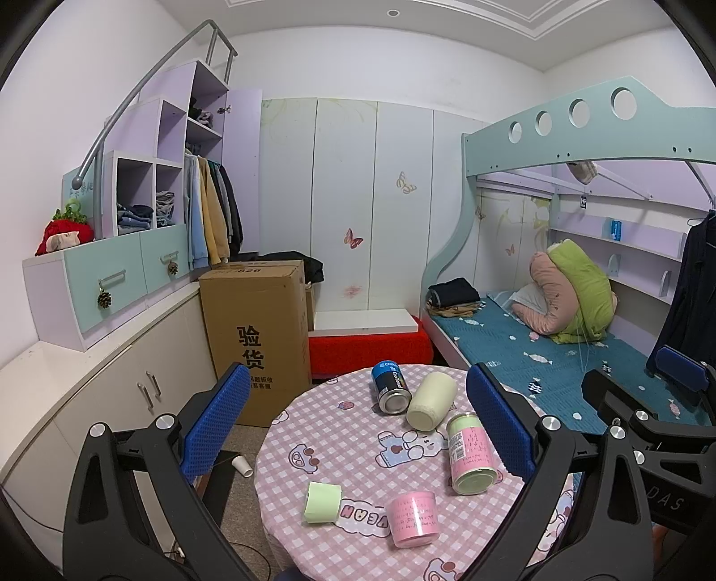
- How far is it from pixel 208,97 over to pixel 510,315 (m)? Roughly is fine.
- The distance is about 2.52 m.
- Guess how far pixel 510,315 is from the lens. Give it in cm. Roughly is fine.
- Close to 166 cm.
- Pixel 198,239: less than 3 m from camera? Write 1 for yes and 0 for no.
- 1
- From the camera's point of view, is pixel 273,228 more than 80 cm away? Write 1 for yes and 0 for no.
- 1
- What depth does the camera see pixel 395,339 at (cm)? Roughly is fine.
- 156 cm or so.
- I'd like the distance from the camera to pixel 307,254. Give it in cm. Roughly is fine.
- It's about 175 cm away.
